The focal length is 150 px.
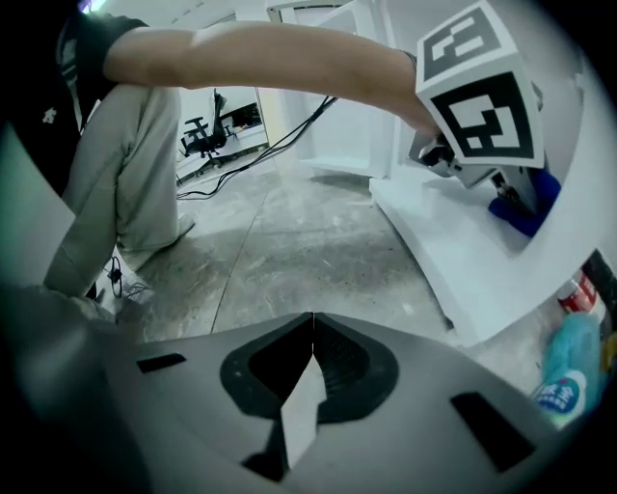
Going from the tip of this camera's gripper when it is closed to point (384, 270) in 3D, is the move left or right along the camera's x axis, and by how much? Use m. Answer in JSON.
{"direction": "right", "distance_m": 0.100}

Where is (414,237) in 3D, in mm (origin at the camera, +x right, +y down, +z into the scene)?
(115, -8, 142)

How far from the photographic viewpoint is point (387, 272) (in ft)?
0.553

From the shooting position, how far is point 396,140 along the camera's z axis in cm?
19.1

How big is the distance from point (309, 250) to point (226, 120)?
140.30 inches

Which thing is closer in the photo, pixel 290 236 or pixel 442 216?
pixel 442 216

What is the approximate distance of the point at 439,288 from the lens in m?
0.104

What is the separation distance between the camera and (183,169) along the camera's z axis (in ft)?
7.516

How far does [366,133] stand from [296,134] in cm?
22.3

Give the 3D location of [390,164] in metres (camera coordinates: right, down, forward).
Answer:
(0.148, -0.148, 0.229)

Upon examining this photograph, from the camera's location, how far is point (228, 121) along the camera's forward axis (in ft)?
7.008

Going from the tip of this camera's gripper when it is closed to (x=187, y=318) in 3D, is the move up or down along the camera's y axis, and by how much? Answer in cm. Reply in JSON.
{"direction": "down", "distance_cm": 5.6}

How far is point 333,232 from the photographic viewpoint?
244 millimetres

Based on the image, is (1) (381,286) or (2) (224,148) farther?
(2) (224,148)

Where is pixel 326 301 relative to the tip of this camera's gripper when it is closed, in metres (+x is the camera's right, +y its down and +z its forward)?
(0.025, 0.011, 0.051)

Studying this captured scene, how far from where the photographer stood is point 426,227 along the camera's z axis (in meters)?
0.143

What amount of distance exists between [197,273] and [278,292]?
17.8 centimetres

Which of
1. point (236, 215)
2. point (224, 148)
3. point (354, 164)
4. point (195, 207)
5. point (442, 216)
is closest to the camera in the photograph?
point (442, 216)

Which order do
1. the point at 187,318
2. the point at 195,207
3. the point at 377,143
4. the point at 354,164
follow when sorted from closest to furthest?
the point at 187,318 → the point at 377,143 → the point at 354,164 → the point at 195,207

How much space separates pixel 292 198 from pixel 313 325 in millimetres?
335

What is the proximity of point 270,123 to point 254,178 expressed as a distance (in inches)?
62.51

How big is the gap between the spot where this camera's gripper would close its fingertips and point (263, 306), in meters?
0.080

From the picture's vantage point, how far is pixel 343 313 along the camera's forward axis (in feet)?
0.471

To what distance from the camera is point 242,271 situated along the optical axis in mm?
214

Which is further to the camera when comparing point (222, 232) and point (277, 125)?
point (277, 125)

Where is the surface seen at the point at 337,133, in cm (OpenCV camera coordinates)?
(6.5, -26.6, 29.6)

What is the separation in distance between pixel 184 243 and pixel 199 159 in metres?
3.098
